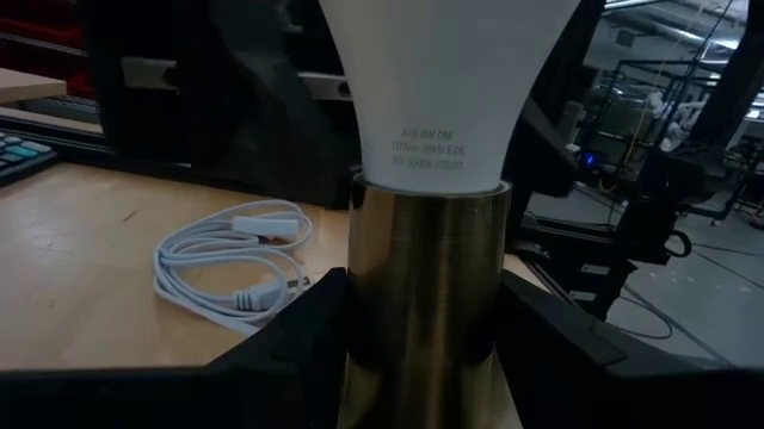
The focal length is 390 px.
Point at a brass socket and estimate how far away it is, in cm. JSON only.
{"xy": [425, 237], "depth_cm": 7.7}
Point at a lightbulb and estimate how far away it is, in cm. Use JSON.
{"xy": [444, 57], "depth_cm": 6.9}
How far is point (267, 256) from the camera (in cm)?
33.8
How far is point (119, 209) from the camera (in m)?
0.356
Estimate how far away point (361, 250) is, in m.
0.084
